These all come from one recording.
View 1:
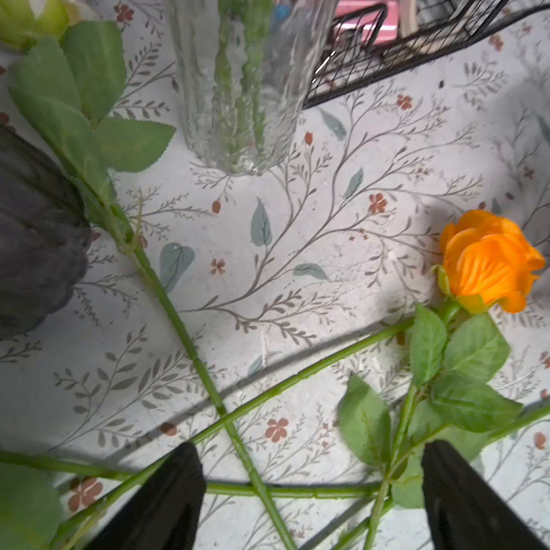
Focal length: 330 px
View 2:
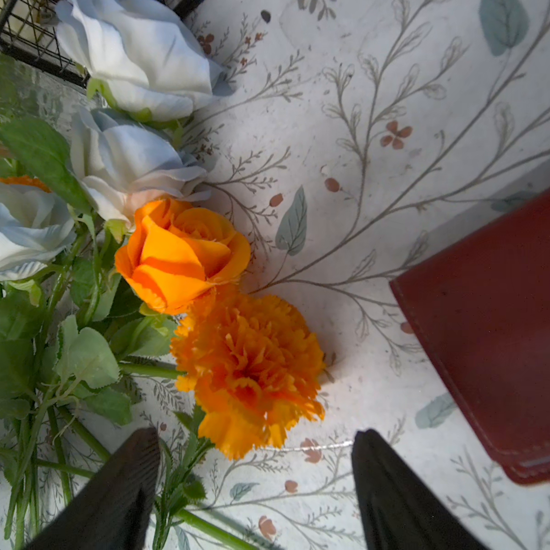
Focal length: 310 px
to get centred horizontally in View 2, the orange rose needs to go right.
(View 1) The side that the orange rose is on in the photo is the right.
